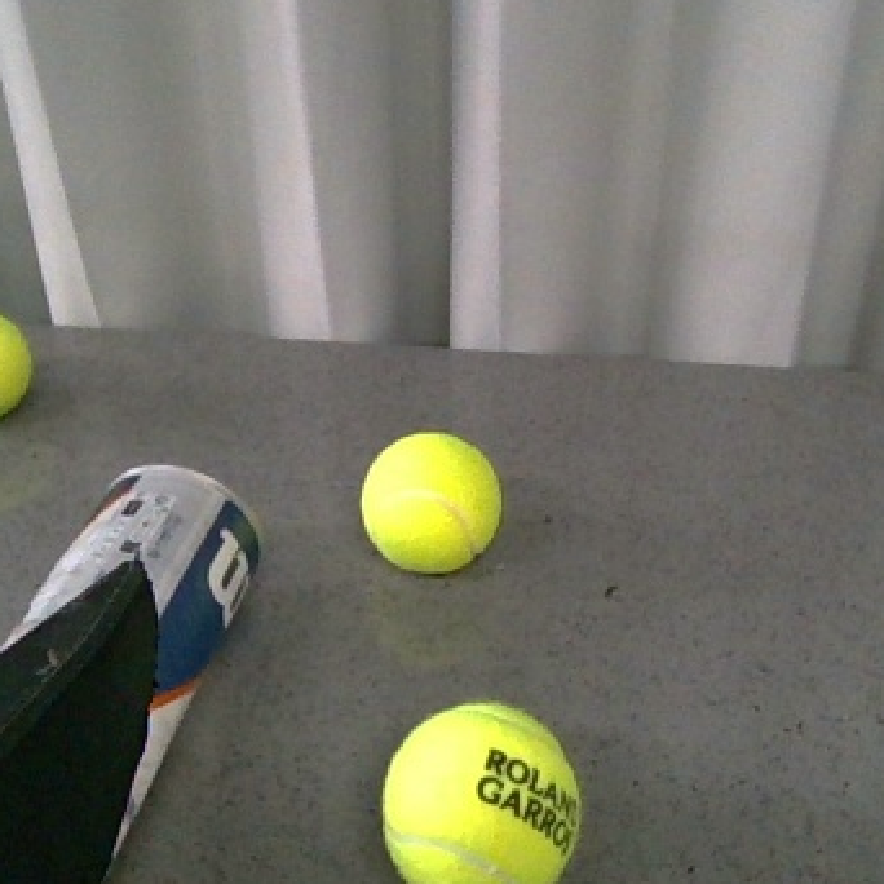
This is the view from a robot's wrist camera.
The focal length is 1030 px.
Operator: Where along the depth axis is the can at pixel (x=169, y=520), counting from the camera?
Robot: The can at pixel (x=169, y=520) is at a depth of 425 millimetres.
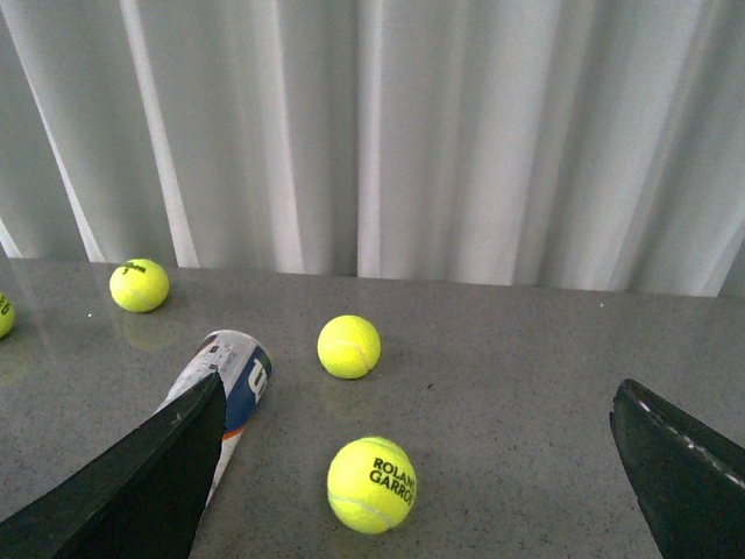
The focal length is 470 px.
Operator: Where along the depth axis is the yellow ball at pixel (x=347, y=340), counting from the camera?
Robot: The yellow ball at pixel (x=347, y=340) is at a depth of 479 millimetres.
